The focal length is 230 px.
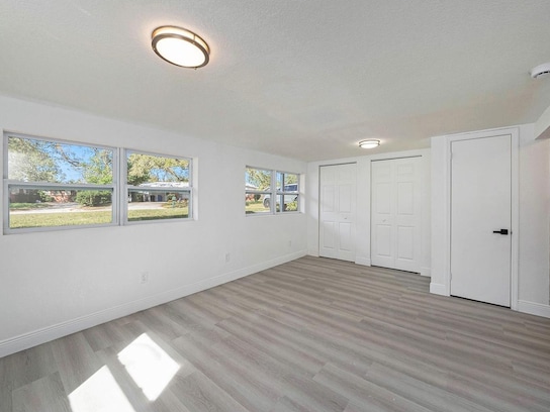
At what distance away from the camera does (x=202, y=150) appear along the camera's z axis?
368 centimetres

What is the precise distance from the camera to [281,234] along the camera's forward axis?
5.11m

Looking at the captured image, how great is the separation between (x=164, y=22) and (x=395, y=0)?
1161 millimetres

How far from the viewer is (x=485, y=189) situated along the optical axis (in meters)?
2.90

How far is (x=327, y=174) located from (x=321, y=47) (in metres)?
4.21

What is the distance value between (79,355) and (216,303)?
1.37 metres

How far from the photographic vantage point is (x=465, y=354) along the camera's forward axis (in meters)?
1.92

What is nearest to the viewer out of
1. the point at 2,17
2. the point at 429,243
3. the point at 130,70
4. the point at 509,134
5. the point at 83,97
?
the point at 2,17

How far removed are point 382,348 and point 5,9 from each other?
3.35 meters

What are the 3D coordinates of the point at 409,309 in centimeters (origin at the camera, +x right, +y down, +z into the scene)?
(171, 131, 280)

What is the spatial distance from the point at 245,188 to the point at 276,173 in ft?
3.37

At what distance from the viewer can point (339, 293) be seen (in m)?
3.37

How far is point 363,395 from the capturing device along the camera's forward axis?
1.58 meters

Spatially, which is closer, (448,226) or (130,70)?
(130,70)

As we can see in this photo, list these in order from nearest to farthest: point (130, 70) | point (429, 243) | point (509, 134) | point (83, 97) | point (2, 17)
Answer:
point (2, 17) → point (130, 70) → point (83, 97) → point (509, 134) → point (429, 243)

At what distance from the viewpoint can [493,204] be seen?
112 inches

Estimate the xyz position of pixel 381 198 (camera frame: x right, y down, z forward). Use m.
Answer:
(2.21, -0.15, 4.64)

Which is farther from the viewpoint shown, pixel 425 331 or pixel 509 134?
pixel 509 134

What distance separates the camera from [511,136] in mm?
2744

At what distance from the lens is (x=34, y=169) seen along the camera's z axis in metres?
2.51

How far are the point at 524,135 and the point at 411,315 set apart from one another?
2.60 m

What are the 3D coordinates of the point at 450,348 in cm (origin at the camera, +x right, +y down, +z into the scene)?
(162, 132, 201)

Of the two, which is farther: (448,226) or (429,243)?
(429,243)
